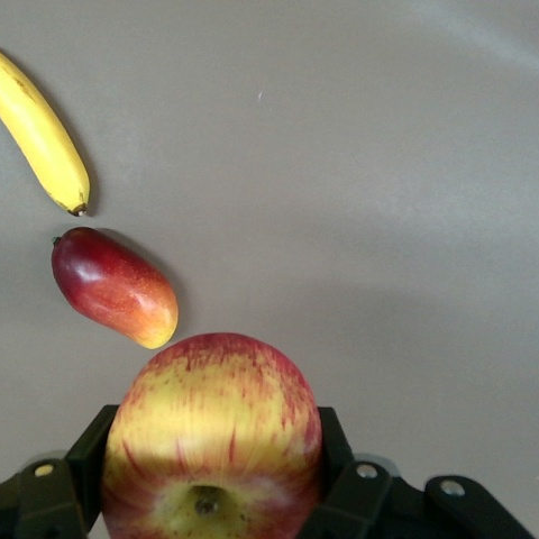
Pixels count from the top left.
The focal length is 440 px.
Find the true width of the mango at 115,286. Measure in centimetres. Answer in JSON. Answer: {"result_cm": 6.4}
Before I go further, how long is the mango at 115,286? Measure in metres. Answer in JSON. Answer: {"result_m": 0.116}
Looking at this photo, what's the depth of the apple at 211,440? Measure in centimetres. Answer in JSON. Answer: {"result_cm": 11.3}
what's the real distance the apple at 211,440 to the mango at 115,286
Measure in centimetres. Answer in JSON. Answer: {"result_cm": 25.0}
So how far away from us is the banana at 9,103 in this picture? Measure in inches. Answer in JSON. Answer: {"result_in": 12.8}
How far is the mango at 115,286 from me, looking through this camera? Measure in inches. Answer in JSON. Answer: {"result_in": 13.5}
